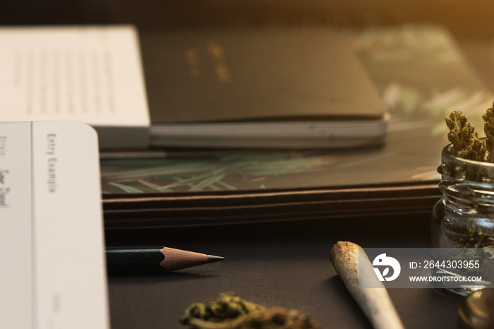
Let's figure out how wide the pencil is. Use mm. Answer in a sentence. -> A gripper closing on the pencil needs an opening of about 8 millimetres.
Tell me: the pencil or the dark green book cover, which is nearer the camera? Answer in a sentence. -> Of the pencil and the dark green book cover, the shallower in depth is the pencil.
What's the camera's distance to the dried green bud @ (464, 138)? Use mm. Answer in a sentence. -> Judging by eye, the dried green bud @ (464, 138) is 276 millimetres from the camera.
